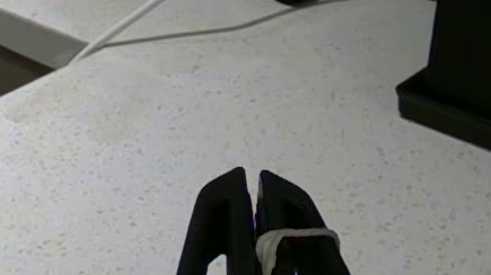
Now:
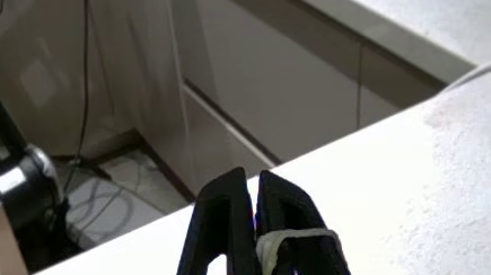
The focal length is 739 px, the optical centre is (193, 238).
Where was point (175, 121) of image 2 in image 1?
out of view
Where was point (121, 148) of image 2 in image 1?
out of view
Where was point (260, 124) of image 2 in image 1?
out of view
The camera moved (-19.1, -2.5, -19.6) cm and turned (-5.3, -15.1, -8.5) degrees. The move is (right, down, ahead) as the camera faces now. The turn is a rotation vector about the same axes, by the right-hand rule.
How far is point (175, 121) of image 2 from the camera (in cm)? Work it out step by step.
In image 1: out of view, so can't triangulate
Estimated depth: about 169.7 cm
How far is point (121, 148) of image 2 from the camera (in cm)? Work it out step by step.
In image 1: out of view, so can't triangulate
Estimated depth: about 203.6 cm
